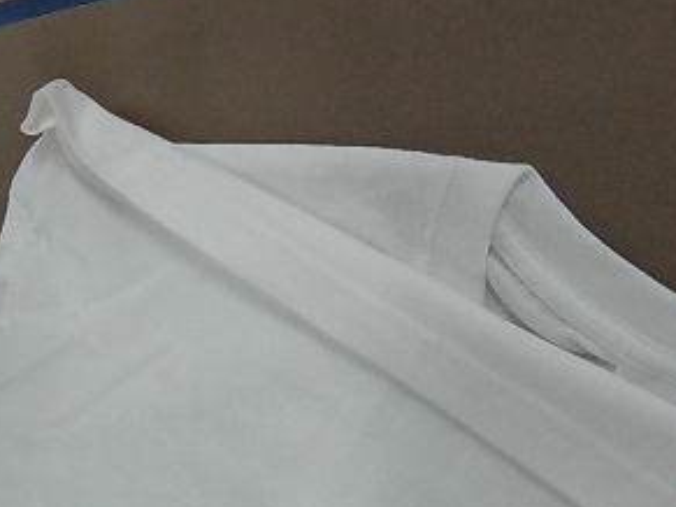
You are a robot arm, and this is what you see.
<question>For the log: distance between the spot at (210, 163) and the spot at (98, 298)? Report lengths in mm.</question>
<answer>Around 70 millimetres.</answer>
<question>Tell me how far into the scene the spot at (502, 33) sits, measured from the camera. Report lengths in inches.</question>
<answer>Around 15 inches.</answer>
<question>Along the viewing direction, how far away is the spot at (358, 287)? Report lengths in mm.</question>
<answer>Around 395 millimetres.</answer>
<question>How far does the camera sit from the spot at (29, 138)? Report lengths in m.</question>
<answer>Around 0.43 metres.</answer>
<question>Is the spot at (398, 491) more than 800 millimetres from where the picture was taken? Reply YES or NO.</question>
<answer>NO.</answer>
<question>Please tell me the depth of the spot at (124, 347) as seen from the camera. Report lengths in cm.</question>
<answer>Around 42 centimetres.</answer>
